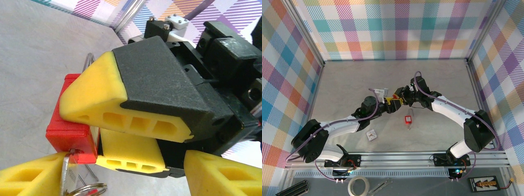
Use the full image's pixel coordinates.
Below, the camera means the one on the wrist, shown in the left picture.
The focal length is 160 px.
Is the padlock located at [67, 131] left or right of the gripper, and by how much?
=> It comes to 1.2 in to the left.
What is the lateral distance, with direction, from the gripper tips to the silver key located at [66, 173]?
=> Estimate: 1.2 in to the left.
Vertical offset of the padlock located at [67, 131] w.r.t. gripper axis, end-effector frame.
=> 1.0 in up relative to the gripper axis.
